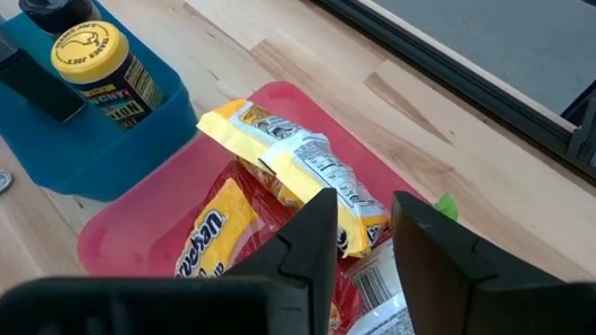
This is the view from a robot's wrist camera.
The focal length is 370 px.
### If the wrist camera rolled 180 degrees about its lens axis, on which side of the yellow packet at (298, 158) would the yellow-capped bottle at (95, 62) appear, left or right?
Right

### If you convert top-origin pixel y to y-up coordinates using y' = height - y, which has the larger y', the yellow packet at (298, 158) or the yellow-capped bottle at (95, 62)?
The yellow-capped bottle

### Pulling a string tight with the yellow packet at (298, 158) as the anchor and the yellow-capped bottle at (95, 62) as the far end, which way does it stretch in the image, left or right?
Left

